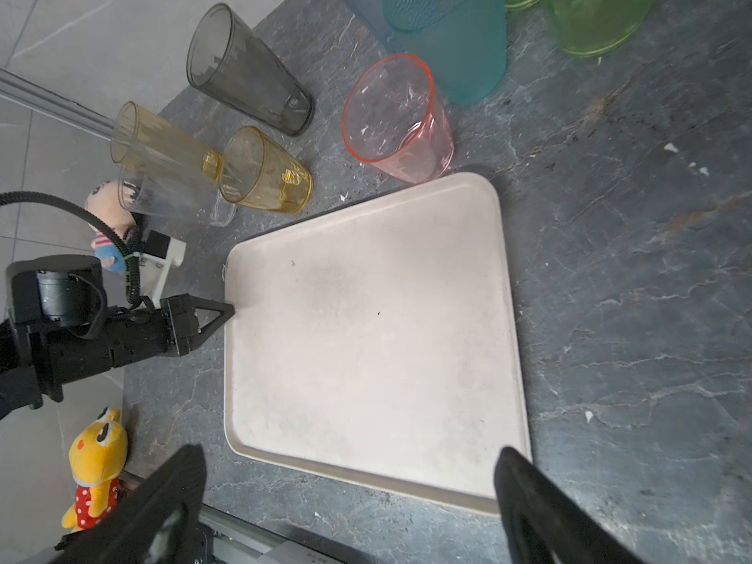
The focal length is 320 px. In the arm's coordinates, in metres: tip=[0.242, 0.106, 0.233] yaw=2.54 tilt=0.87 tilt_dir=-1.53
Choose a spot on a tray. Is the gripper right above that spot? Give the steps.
Tray: pixel (374, 380)
Spot straight below the gripper: (497, 383)
Offset right in the image ~ -0.119 m
Offset up in the image ~ -0.003 m
Image right, in the arm's axes = (cos(yaw), sin(yaw)) = (cos(2.54), sin(2.54)) = (-0.824, 0.566)
Image up, in the arm's axes = (-sin(yaw), cos(yaw)) = (-0.566, -0.824)
Move = offset right * image right + offset up * image up = -0.119 * (-0.824, 0.566) + (-0.003) * (-0.566, -0.824) = (0.100, -0.065) m
New position = tip + move = (0.242, 0.106) + (0.100, -0.065) = (0.342, 0.041) m
Length of the move = sqrt(0.100**2 + (-0.065)**2) = 0.119 m
Lined up (within 0.02 m)? 0.119 >= 0.02, so no
